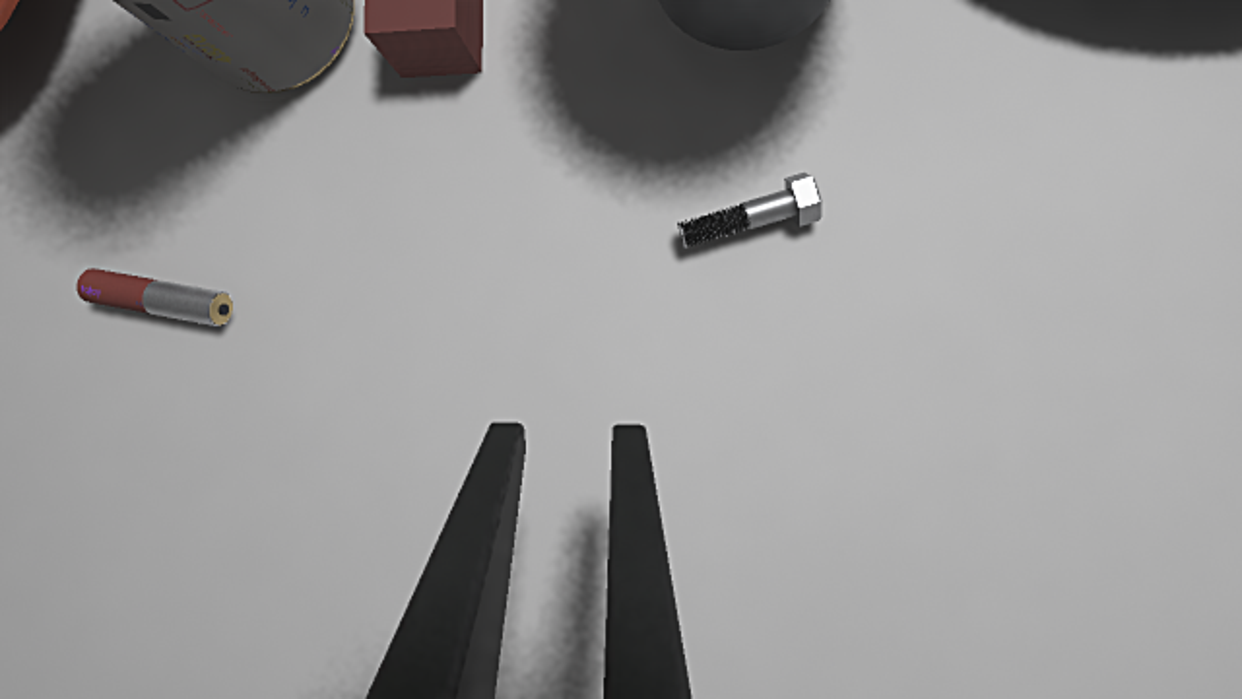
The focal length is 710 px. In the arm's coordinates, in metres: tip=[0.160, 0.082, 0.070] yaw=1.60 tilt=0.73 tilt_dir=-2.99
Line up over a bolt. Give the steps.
Bolt: pixel (757, 212)
Where the gripper would land if lowered vertically: (605, 432)
Error right in the image ≈ 0.042 m
Error up in the image ≈ 0.060 m
Image right, in the arm's axes = (cos(yaw), sin(yaw)) = (cos(1.60), sin(1.60)) = (-0.029, 1.000)
Image up, in the arm's axes = (-sin(yaw), cos(yaw)) = (-1.000, -0.029)
Move = error right × image right + error up × image up = 0.042 × (-0.029, 1.000) + 0.060 × (-1.000, -0.029) = (-0.061, 0.040) m
Goal = tip + move = (0.160, 0.082) + (-0.061, 0.040) = (0.099, 0.122) m
Length of the move = √((-0.061)² + 0.040²) = 0.073 m
Lined up to begin with (within 0.02 m)? 0.073 ≥ 0.02, so no
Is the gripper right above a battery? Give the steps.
Battery: pixel (156, 298)
Where the gripper would land if lowered vertically: (605, 432)
Error right in the image ≈ -0.133 m
Error up in the image ≈ 0.037 m
Image right, in the arm's axes = (cos(yaw), sin(yaw)) = (cos(1.60), sin(1.60)) = (-0.029, 1.000)
Image up, in the arm's axes = (-sin(yaw), cos(yaw)) = (-1.000, -0.029)
Move = error right × image right + error up × image up = -0.133 × (-0.029, 1.000) + 0.037 × (-1.000, -0.029) = (-0.033, -0.134) m
Goal = tip + move = (0.160, 0.082) + (-0.033, -0.134) = (0.127, -0.052) m
Length of the move = √((-0.033)² + (-0.134)²) = 0.138 m
Lined up (within 0.02 m)? 0.138 ≥ 0.02, so no
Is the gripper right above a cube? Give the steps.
Cube: pixel (427, 35)
Where the gripper would land if lowered vertically: (605, 432)
Error right in the image ≈ -0.049 m
Error up in the image ≈ 0.107 m
Image right, in the arm's axes = (cos(yaw), sin(yaw)) = (cos(1.60), sin(1.60)) = (-0.029, 1.000)
Image up, in the arm's axes = (-sin(yaw), cos(yaw)) = (-1.000, -0.029)
Move = error right × image right + error up × image up = -0.049 × (-0.029, 1.000) + 0.107 × (-1.000, -0.029) = (-0.106, -0.052) m
Goal = tip + move = (0.160, 0.082) + (-0.106, -0.052) = (0.054, 0.030) m
Length of the move = √((-0.106)² + (-0.052)²) = 0.118 m
Lined up (within 0.02 m)? 0.118 ≥ 0.02, so no
